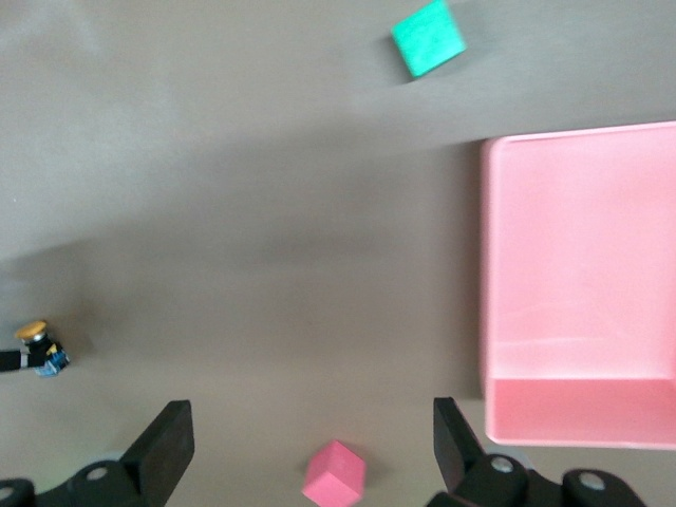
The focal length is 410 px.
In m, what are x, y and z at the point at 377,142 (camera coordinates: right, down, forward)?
(0.041, -0.125, 0.452)

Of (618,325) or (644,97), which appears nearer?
(644,97)

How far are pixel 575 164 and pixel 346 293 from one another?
0.294 meters

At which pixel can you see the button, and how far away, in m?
(37, 349), 0.577 m

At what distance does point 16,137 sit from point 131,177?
16.0 cm

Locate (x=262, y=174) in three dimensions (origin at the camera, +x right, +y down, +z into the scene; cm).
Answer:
(-9.3, -9.5, 48.5)

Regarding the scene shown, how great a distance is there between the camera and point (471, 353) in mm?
523

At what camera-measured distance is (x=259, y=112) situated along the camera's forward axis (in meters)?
0.460

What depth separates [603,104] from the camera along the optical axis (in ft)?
1.326

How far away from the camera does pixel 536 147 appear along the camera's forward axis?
425 millimetres

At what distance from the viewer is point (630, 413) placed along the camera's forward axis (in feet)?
1.491

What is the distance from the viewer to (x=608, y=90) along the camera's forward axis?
0.399 m

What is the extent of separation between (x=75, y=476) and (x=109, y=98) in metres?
0.495

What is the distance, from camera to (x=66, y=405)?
675mm

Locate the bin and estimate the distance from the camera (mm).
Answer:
[580, 285], 470 mm

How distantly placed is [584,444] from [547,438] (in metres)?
0.037

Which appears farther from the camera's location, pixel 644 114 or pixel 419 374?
pixel 419 374

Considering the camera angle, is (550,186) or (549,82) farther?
(550,186)

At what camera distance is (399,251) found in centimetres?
49.2
